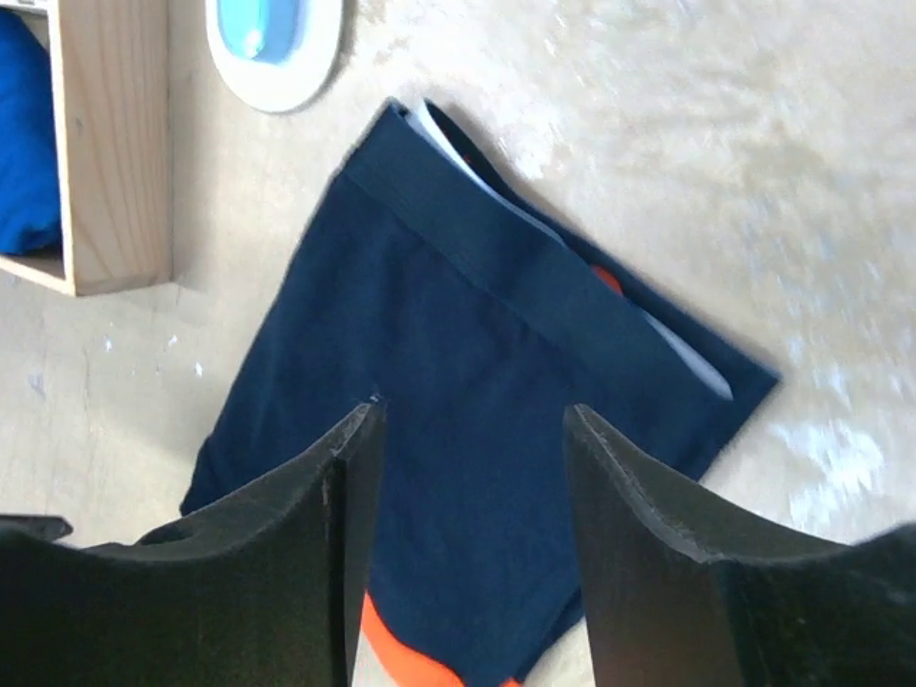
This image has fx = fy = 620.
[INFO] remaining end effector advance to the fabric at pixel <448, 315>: 74 millimeters
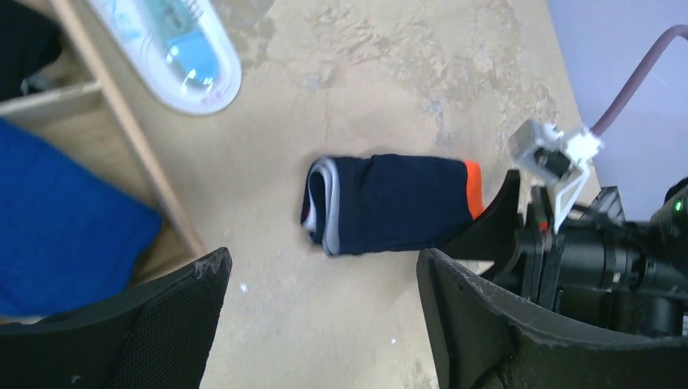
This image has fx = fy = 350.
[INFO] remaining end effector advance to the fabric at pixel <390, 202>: 136 millimeters
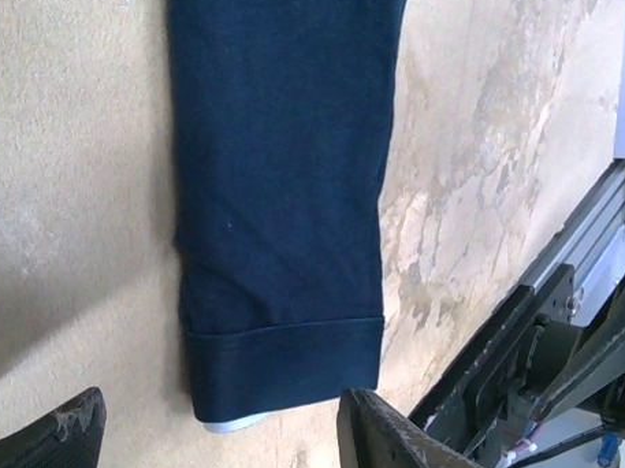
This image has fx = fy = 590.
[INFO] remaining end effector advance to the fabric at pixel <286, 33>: 108 millimeters
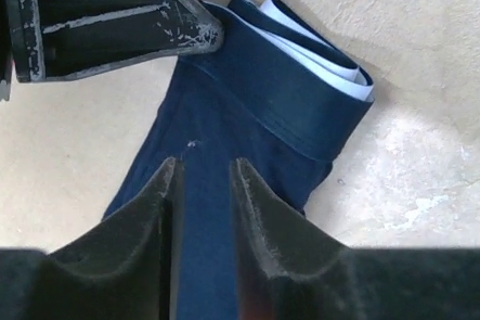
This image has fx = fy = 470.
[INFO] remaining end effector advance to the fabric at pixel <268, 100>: 49 millimeters
